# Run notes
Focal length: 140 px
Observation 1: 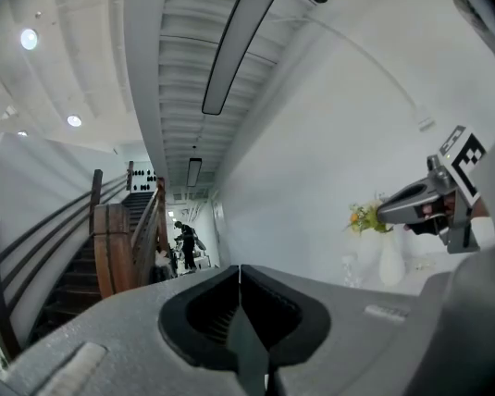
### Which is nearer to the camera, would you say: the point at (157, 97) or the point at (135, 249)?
the point at (135, 249)

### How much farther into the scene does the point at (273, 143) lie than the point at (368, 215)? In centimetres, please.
96 cm

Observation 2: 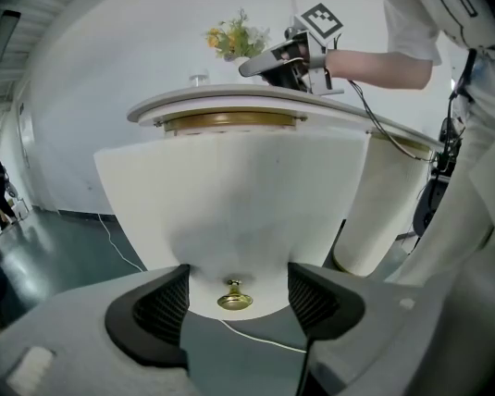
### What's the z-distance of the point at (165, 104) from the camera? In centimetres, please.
16 cm

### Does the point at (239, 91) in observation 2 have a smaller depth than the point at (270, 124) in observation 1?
yes

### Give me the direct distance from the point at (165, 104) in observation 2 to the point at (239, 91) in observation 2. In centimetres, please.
11 cm

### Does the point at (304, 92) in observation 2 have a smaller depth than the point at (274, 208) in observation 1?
yes

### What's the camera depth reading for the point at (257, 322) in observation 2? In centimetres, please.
54 cm

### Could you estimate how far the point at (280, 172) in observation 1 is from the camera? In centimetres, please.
130 cm

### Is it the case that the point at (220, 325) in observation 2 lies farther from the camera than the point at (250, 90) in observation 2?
yes

